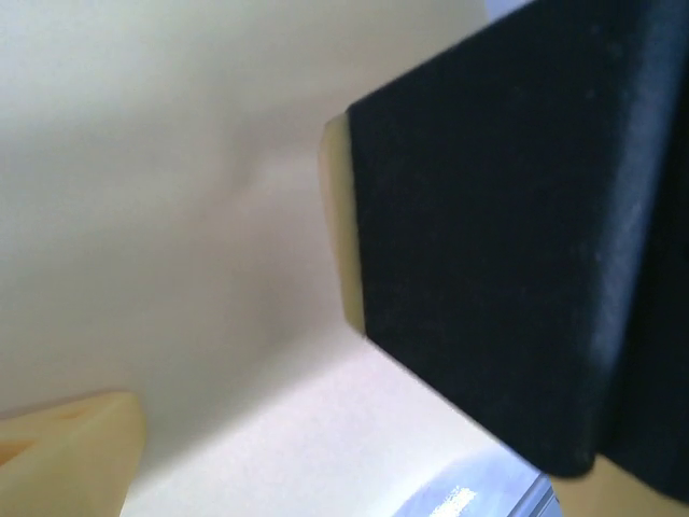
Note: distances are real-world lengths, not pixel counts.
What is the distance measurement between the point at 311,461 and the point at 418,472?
0.173 feet

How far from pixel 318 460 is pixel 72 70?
0.386 ft

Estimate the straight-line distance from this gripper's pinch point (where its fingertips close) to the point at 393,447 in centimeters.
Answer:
6.6

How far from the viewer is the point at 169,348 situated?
9.9 centimetres

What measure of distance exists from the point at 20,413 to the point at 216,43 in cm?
8.9

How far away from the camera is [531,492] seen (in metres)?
0.218

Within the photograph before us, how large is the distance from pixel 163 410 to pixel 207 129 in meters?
0.067

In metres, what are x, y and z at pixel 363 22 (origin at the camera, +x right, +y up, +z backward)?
(0.008, 0.071, -0.124)

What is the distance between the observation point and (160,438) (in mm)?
99

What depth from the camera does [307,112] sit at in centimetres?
11.5

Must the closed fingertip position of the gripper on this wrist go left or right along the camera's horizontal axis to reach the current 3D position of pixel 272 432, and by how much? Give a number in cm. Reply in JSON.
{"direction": "left", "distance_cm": 1.9}

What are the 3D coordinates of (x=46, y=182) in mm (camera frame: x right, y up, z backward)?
(-56, 15, -81)

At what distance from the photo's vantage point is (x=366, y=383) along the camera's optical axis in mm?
138

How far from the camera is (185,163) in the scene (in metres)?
0.097

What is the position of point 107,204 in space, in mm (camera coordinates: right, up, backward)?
(-48, 12, -88)

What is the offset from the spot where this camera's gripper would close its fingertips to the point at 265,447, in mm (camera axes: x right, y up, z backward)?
(-21, -17, -23)

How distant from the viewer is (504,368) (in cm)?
4.8

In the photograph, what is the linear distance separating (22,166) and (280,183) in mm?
56

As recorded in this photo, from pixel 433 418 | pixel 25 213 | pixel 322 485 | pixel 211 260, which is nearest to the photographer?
pixel 25 213

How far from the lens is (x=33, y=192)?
80 mm

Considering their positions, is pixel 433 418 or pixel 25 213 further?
pixel 433 418

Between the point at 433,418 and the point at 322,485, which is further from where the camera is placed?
the point at 433,418

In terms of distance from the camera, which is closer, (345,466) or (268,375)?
(268,375)

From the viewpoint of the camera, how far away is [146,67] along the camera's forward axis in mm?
90

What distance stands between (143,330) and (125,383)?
0.49 inches

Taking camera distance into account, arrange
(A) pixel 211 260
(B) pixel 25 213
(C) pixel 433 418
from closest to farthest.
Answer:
(B) pixel 25 213
(A) pixel 211 260
(C) pixel 433 418

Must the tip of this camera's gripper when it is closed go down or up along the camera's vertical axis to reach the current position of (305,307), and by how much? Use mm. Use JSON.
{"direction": "up", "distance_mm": 21}
